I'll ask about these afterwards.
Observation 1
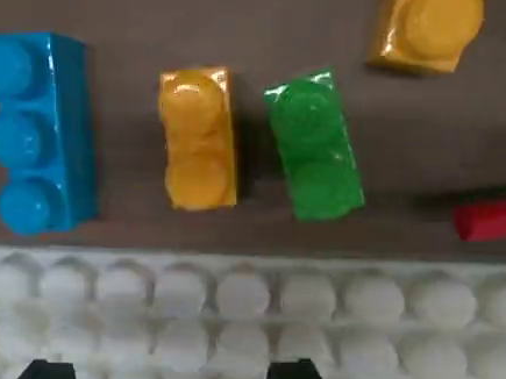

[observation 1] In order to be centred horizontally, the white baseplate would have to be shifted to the right.
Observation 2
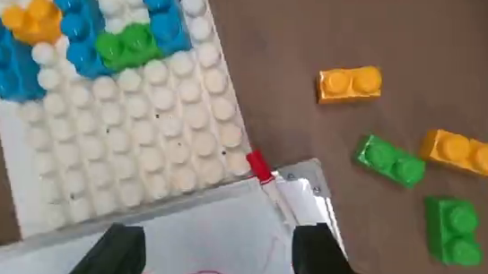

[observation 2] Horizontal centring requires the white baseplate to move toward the right.
